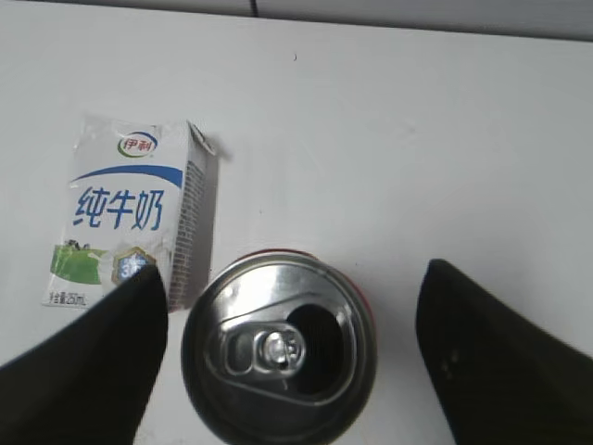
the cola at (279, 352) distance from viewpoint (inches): 4.8
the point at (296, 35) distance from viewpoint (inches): 11.5
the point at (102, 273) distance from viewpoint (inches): 8.9
